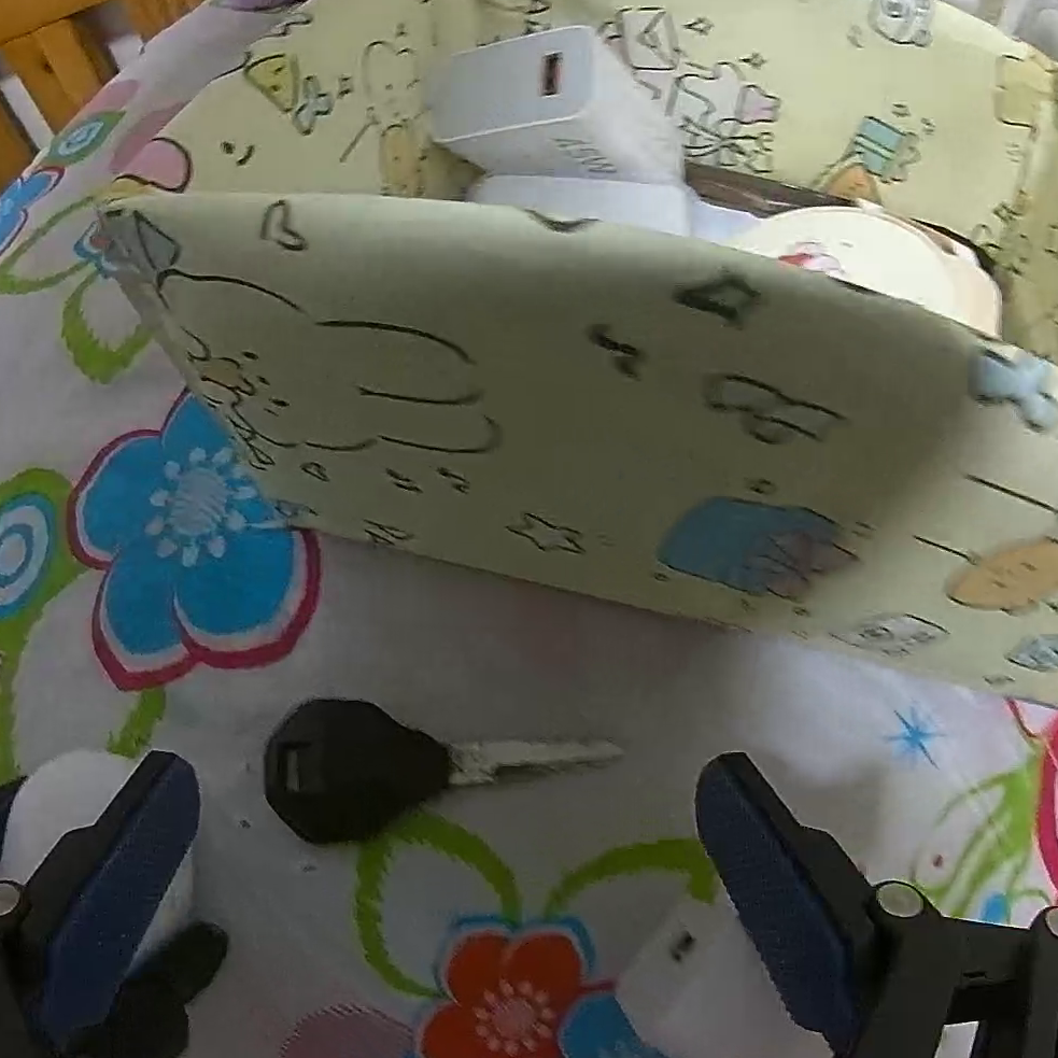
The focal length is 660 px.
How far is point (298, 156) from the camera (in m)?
0.093
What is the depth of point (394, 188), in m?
0.127
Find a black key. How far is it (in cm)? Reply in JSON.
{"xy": [346, 772], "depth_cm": 13.1}
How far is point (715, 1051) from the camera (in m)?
0.078
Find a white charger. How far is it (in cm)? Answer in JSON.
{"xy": [544, 101], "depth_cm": 11.8}
